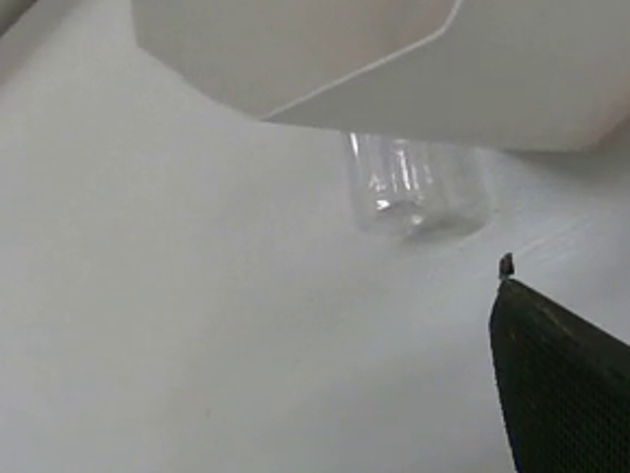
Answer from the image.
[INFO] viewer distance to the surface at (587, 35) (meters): 0.396
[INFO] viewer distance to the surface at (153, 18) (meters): 0.388
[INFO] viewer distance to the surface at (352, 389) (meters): 0.639
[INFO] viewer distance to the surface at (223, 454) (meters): 0.705
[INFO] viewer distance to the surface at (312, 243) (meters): 0.671
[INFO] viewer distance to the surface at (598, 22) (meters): 0.398
